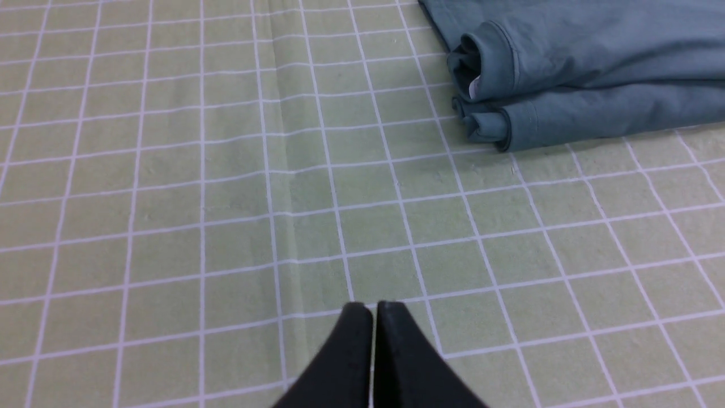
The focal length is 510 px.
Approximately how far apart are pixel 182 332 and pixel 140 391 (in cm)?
4.0

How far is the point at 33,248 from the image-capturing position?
13.94 inches

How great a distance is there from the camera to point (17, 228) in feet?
1.192

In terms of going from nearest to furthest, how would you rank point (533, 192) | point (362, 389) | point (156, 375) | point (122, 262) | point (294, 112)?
1. point (362, 389)
2. point (156, 375)
3. point (122, 262)
4. point (533, 192)
5. point (294, 112)

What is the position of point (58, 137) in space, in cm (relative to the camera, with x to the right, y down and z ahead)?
(-24.7, -5.8, 41.3)

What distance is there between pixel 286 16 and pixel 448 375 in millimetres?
493

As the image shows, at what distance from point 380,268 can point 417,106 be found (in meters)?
0.164

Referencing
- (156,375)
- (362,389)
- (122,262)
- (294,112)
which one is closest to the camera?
(362,389)

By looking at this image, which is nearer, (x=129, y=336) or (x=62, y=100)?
(x=129, y=336)

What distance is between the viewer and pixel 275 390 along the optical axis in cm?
30.4

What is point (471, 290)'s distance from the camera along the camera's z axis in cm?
34.5

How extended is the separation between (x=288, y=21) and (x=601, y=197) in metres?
0.334

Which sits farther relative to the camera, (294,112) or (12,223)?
(294,112)

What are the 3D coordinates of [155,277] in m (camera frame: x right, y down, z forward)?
(-0.141, 0.045, 0.344)

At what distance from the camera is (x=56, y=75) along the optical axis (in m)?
0.456

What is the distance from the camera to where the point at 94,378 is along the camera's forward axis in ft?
1.003

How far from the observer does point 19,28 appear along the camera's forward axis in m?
0.493

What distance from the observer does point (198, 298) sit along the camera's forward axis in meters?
0.336

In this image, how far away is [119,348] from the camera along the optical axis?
316 millimetres

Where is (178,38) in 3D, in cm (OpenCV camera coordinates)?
(-17.9, -16.4, 49.1)

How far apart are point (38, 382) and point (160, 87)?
25.7 centimetres

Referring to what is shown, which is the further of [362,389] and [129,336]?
[129,336]

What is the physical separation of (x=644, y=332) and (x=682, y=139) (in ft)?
0.622
